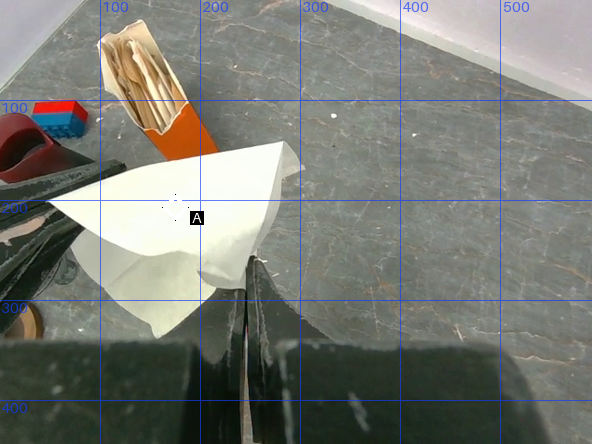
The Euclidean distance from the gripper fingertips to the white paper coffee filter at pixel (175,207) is 4.1 centimeters.
